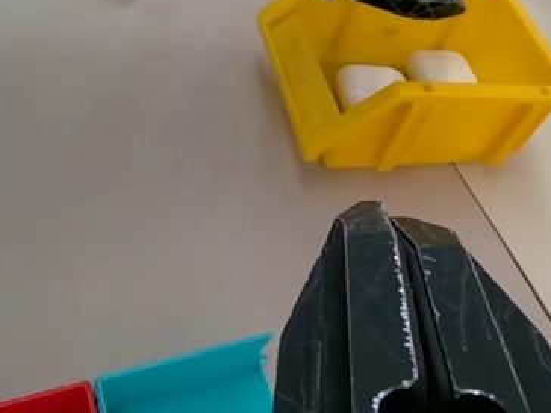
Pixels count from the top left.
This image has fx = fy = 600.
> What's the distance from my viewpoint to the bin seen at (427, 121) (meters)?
0.322 m
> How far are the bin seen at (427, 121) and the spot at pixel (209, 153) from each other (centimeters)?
12.2 cm
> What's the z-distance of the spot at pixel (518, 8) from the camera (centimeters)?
38.9 cm
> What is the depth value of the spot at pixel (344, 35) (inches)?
15.4 in
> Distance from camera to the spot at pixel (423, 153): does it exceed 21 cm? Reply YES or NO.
YES
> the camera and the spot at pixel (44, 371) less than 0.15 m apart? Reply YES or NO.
NO
